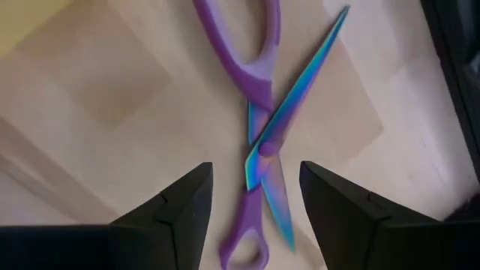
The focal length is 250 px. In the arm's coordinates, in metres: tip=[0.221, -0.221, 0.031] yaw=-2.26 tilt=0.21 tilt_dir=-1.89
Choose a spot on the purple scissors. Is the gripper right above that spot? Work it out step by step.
Purple scissors: pixel (268, 124)
Where the gripper would land: (243, 145)
Offset right in the image ~ 0.015 m
Offset up in the image ~ 0.013 m
Image right, in the arm's axes = (cos(yaw), sin(yaw)) = (cos(-2.26), sin(-2.26)) = (-0.636, -0.772)
Image up, in the arm's axes = (-sin(yaw), cos(yaw)) = (0.772, -0.636)
Move = offset right * image right + offset up * image up = 0.015 * (-0.636, -0.772) + 0.013 * (0.772, -0.636) = (0.000, -0.020) m
Target = tip + move = (0.221, -0.221) + (0.000, -0.020) = (0.221, -0.241) m
Distance to move = sqrt(0.000**2 + (-0.020)**2) = 0.02000 m
Lined up (within 0.02 m)? 0.02000 >= 0.02, so no
